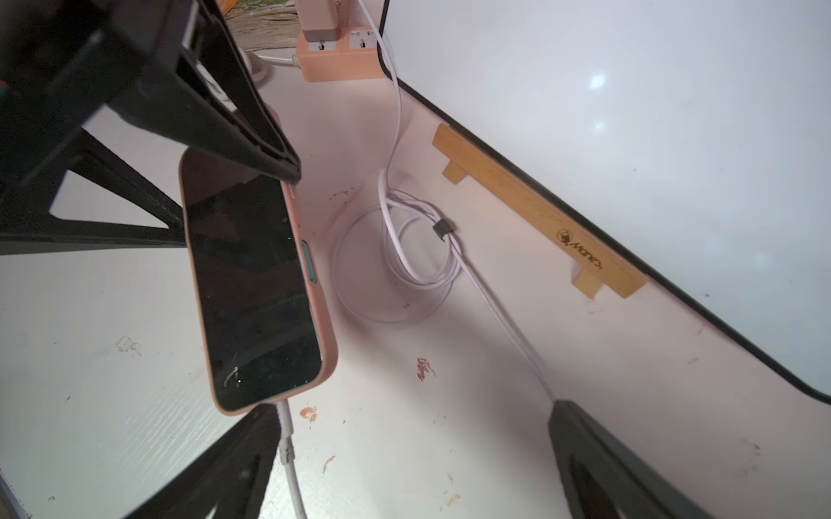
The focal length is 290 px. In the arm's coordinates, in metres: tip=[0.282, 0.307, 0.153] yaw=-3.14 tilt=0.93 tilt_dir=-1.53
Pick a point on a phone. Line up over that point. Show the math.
Phone: pixel (251, 278)
Spot straight below the gripper: (421, 417)
Offset right in the image ~ -0.083 m
Offset up in the image ~ 0.058 m
Image right, in the arm's axes = (cos(yaw), sin(yaw)) = (cos(-3.14), sin(-3.14)) = (-1.000, -0.002)
Image up, in the arm's axes = (-sin(yaw), cos(yaw)) = (0.002, -1.000)
Move = offset right * image right + offset up * image up = -0.083 * (-1.000, -0.002) + 0.058 * (0.002, -1.000) = (0.083, -0.058) m
Target = tip + move = (0.282, 0.307) + (0.083, -0.058) = (0.365, 0.249) m
Distance to move = sqrt(0.083**2 + (-0.058)**2) = 0.101 m
Lined up to begin with (within 0.02 m)? 0.101 >= 0.02, so no
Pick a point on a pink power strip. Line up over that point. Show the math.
Pink power strip: pixel (342, 59)
Spot straight below the gripper: (421, 417)
Offset right in the image ~ -0.092 m
Offset up in the image ~ 0.358 m
Image right, in the arm's axes = (cos(yaw), sin(yaw)) = (cos(-3.14), sin(-3.14)) = (-1.000, -0.002)
Image up, in the arm's axes = (-sin(yaw), cos(yaw)) = (0.002, -1.000)
Move = offset right * image right + offset up * image up = -0.092 * (-1.000, -0.002) + 0.358 * (0.002, -1.000) = (0.093, -0.358) m
Target = tip + move = (0.282, 0.307) + (0.093, -0.358) = (0.375, -0.051) m
Distance to move = sqrt(0.093**2 + (-0.358)**2) = 0.370 m
Lined up to begin with (within 0.02 m)? 0.370 >= 0.02, so no
